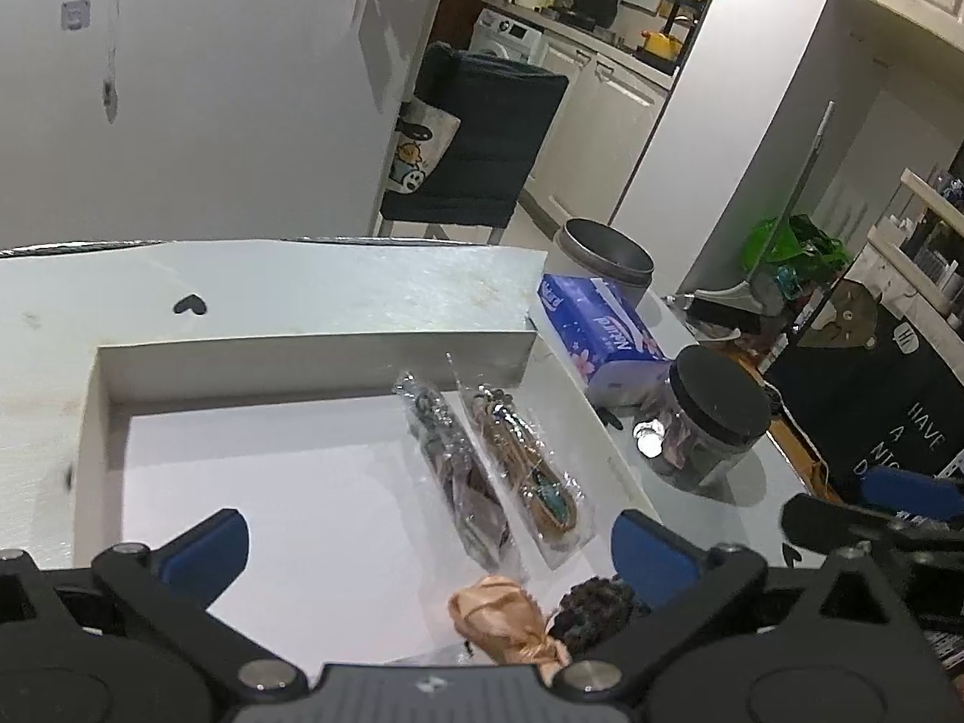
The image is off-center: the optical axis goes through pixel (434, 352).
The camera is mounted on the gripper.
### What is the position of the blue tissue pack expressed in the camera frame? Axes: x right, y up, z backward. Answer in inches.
(5.8, 1.0, -16.5)

